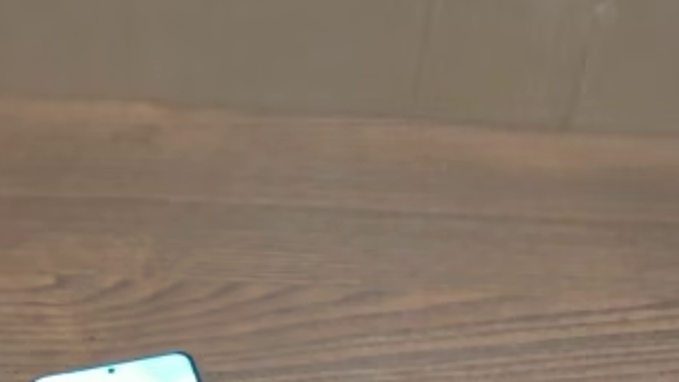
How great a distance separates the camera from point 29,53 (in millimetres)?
579

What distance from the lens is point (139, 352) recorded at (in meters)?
0.343

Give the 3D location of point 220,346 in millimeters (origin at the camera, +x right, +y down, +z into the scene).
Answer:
(-61, 79, 354)

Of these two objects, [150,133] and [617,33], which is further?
[617,33]

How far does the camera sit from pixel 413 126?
0.626 metres

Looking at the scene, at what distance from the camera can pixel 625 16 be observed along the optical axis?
61.8 cm

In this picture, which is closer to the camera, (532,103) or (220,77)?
(220,77)

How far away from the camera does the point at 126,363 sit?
321 mm

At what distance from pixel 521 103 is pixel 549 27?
0.070 metres

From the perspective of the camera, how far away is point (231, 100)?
0.616 metres

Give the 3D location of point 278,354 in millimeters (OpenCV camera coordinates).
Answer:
(-31, 83, 354)

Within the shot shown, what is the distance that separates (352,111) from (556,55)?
0.185 metres

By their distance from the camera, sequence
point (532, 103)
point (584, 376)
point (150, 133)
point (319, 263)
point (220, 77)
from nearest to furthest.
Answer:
1. point (584, 376)
2. point (319, 263)
3. point (150, 133)
4. point (220, 77)
5. point (532, 103)

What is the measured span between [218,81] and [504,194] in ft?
0.848

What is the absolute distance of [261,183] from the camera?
0.507 metres

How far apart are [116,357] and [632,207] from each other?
391mm

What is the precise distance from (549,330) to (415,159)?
0.209 metres

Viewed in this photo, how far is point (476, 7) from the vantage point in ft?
1.974

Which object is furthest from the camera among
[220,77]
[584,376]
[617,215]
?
[220,77]

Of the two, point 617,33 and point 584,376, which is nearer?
point 584,376

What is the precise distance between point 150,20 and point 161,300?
288mm

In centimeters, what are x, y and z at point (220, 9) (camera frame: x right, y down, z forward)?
(-9.9, -14.9, 58.0)

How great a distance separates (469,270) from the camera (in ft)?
1.441
